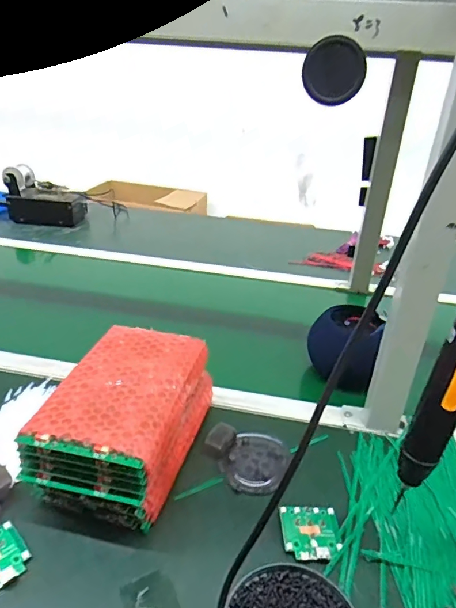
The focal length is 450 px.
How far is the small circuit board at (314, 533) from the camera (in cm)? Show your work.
Opposite edges: (281, 533), (339, 533)
Actual span ≈ 5.8 cm
Span in the image = 339 − 281 = 58 px
Depth = focal length × actual span ÷ span in the image = 450 × 5.8 ÷ 58 = 45.0 cm
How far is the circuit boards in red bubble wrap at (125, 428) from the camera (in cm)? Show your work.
Opposite edges: (153, 329), (67, 510)
Actual span ≈ 22.6 cm
Span in the image = √((153 − 67)² + (510 − 329)²) = 200 px
Depth = focal length × actual span ÷ span in the image = 450 × 22.6 ÷ 200 = 50.9 cm
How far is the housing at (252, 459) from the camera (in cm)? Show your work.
Opposite edges: (203, 445), (286, 469)
Actual span ≈ 10.3 cm
Span in the image = √((286 − 203)² + (469 − 445)²) = 86 px
Depth = focal length × actual span ÷ span in the image = 450 × 10.3 ÷ 86 = 53.9 cm
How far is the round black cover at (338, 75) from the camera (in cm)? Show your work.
Opposite edges: (334, 35), (334, 106)
Actual span ≈ 7.2 cm
Span in the image = 106 − 35 = 71 px
Depth = focal length × actual span ÷ span in the image = 450 × 7.2 ÷ 71 = 45.6 cm
